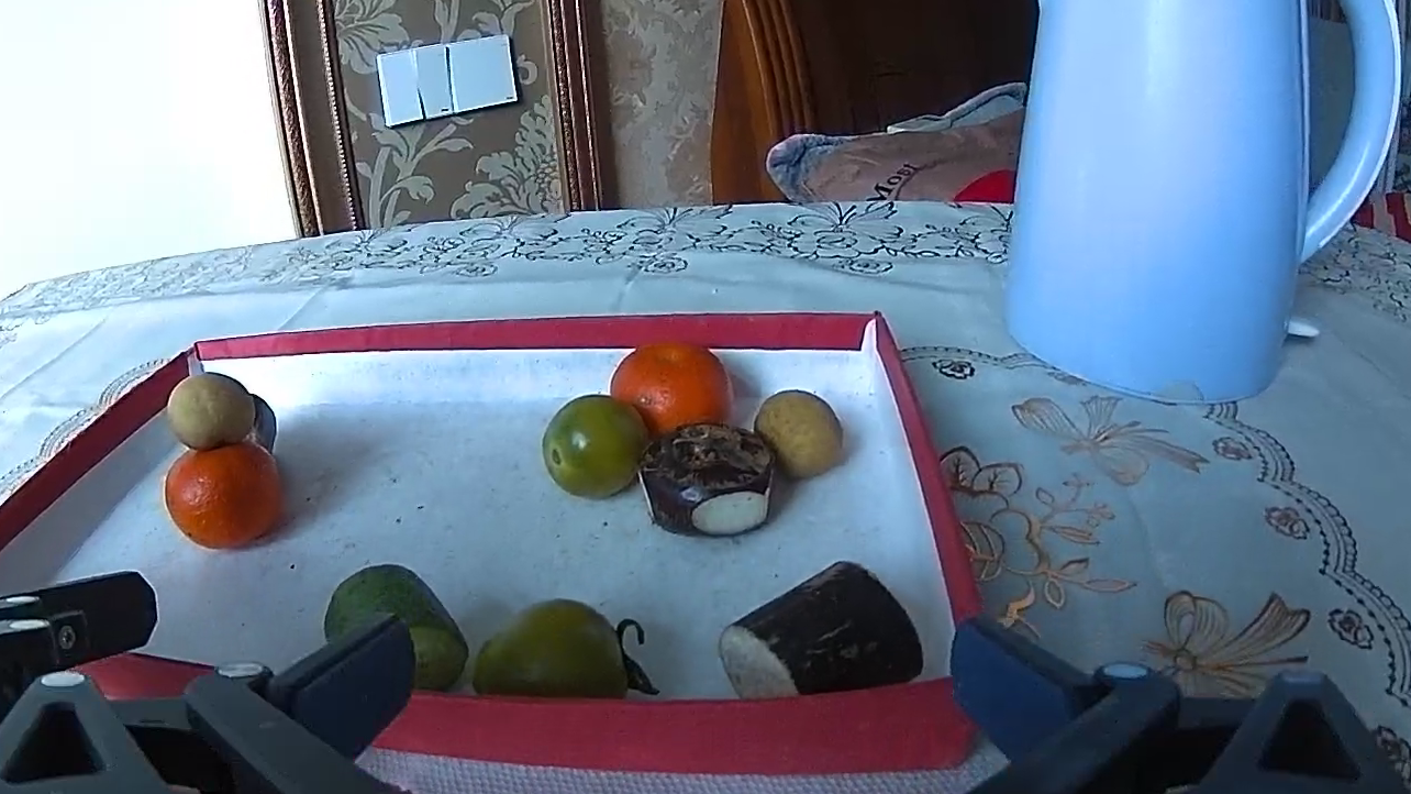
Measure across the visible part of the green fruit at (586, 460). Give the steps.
Physical span ≈ 3.4 cm
Edge pixels: (572, 495), (613, 399)
Span in the image = √((613 - 572)² + (495 - 399)²) = 104 px
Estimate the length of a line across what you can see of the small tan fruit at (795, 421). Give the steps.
Physical span ≈ 3.1 cm
Edge pixels: (777, 393), (828, 472)
Span in the image = √((828 - 777)² + (472 - 393)²) = 94 px
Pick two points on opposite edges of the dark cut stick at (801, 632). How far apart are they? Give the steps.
Physical span ≈ 4.3 cm
Edge pixels: (718, 645), (909, 617)
Span in the image = √((909 - 718)² + (645 - 617)²) = 193 px
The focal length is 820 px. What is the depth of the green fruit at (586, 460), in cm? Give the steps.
Distance = focal length · physical span / span in the image = 820 · 3.4 / 104 = 26.8 cm
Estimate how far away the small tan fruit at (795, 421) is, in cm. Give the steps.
Distance = focal length · physical span / span in the image = 820 · 3.1 / 94 = 27.0 cm
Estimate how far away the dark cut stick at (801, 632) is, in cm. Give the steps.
Distance = focal length · physical span / span in the image = 820 · 4.3 / 193 = 18.3 cm
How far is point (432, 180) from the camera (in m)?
0.958
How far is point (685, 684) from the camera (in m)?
0.201
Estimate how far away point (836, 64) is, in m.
1.193
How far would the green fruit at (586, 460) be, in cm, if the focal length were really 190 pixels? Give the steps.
Distance = focal length · physical span / span in the image = 190 · 3.4 / 104 = 6.2 cm
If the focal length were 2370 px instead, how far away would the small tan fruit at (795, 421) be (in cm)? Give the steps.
Distance = focal length · physical span / span in the image = 2370 · 3.1 / 94 = 78.2 cm
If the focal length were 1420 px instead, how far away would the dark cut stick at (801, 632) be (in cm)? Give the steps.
Distance = focal length · physical span / span in the image = 1420 · 4.3 / 193 = 31.6 cm
